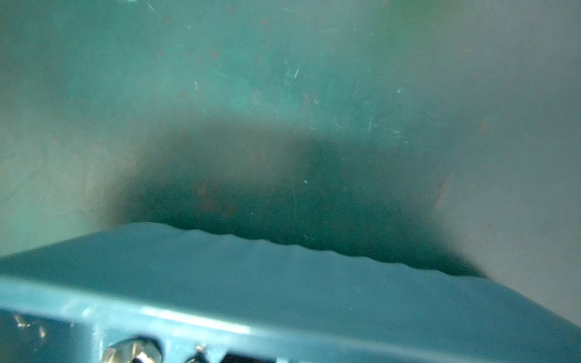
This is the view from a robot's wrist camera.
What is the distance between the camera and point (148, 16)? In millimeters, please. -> Depth: 101mm.
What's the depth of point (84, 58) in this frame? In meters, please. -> 0.105m from the camera.
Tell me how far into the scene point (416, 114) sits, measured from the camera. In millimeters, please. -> Roughly 98mm from the viewpoint.
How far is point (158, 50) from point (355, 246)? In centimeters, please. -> Straight line: 13.6cm.
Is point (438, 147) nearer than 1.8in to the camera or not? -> Nope
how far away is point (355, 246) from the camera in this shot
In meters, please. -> I'd estimate 0.104m.
